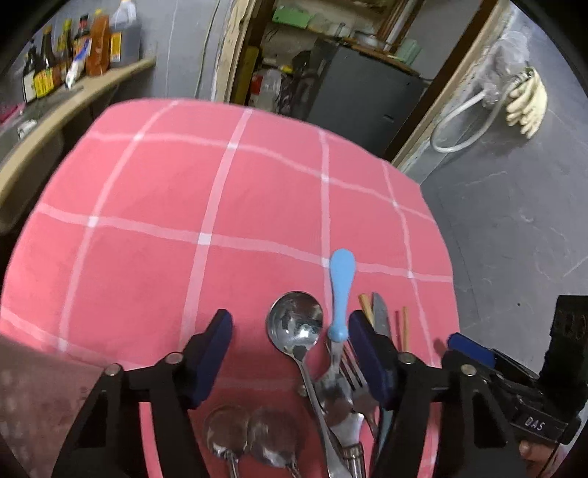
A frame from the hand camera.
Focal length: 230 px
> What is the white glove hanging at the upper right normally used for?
It is worn to protect the hand while working.
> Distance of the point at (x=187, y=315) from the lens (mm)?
136 millimetres
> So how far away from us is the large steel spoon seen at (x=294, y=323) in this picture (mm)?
145 millimetres
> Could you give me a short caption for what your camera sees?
Spoons and other utensils lie on a table covered in pink cloth with pale lines, with black gripper parts at the bottom of the view.
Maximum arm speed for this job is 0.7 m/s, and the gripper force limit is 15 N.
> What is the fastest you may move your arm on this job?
0.7 m/s
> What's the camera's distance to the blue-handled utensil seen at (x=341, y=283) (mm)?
183 millimetres
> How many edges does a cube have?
12 edges
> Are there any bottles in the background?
Yes, at the upper left.
